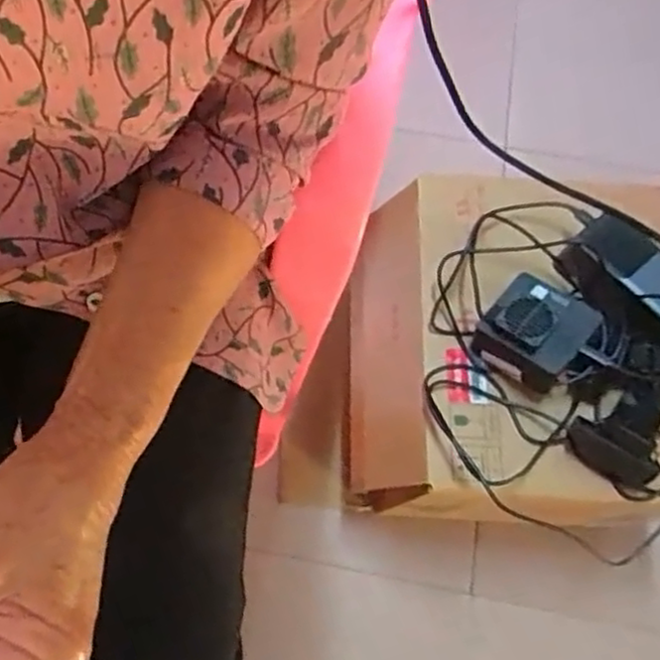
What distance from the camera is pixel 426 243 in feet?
2.265

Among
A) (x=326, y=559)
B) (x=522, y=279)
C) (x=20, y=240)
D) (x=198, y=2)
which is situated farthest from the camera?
(x=326, y=559)

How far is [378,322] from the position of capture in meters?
0.723

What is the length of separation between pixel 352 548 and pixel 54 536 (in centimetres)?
63.2

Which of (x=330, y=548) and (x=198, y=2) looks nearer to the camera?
(x=198, y=2)

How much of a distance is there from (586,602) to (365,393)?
14.44 inches

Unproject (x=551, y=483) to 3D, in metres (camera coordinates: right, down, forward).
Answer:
(0.192, 0.140, 0.656)

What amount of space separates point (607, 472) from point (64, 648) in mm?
518

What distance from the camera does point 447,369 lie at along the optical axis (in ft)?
2.152

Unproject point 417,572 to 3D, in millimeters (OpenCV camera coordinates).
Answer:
(95, 284, 820)

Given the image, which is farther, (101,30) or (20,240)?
(20,240)

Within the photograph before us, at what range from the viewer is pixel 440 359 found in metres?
0.657

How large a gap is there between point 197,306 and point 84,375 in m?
0.060

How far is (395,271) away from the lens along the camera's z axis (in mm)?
718

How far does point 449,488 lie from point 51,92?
479 mm

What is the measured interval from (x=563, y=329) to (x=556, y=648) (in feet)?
1.265

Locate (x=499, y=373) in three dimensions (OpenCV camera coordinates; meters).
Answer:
(0.146, 0.040, 0.649)

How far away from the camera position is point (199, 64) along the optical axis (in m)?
0.255

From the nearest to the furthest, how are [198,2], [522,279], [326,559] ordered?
[198,2] < [522,279] < [326,559]

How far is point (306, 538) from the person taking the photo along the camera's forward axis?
31.85 inches

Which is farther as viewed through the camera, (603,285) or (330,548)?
(330,548)

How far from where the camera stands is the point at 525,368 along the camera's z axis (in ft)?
2.021

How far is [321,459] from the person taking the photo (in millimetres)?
830
